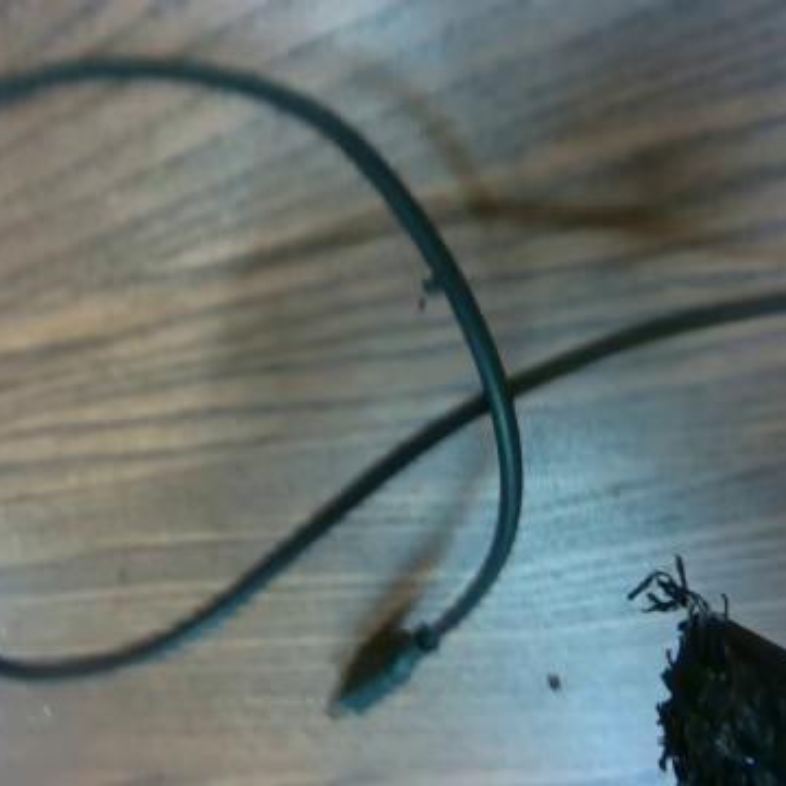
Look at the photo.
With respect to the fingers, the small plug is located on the right.
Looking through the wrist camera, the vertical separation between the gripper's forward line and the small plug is 7.8 centimeters down.
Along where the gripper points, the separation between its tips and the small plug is 7.3 centimeters.
